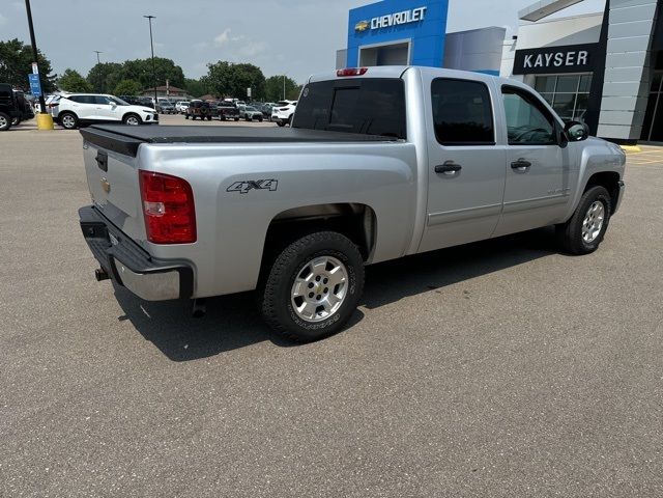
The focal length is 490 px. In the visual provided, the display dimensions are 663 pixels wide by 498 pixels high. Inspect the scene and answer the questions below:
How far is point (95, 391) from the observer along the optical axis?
2.81m

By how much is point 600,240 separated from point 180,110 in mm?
56250

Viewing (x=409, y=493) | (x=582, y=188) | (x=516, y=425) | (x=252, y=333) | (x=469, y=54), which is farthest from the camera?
(x=469, y=54)

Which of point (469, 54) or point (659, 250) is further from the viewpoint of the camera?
point (469, 54)

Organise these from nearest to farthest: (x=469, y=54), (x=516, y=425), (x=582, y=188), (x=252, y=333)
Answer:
(x=516, y=425) < (x=252, y=333) < (x=582, y=188) < (x=469, y=54)

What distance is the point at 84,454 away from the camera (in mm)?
2320

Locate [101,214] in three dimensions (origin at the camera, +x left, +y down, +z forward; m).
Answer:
(1.73, -0.26, 3.69)

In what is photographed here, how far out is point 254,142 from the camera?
299cm

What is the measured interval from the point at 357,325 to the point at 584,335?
1.69m

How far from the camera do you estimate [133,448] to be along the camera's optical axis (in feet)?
7.79

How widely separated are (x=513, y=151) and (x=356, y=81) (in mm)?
1517

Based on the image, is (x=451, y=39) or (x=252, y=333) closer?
(x=252, y=333)

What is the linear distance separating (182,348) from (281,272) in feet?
2.88

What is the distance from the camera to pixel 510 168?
438 cm

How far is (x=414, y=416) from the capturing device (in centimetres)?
268

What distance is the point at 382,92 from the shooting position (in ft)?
13.0

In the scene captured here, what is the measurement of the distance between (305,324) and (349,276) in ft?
1.53

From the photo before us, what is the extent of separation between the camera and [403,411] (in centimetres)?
272

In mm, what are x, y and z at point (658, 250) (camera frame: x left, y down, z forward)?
(-4002, 19, 6039)

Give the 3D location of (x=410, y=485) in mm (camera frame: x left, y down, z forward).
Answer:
(-354, 1054, 2205)

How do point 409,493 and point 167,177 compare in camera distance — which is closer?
point 409,493

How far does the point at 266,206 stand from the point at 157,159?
2.19 ft

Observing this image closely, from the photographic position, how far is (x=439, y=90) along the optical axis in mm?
3898
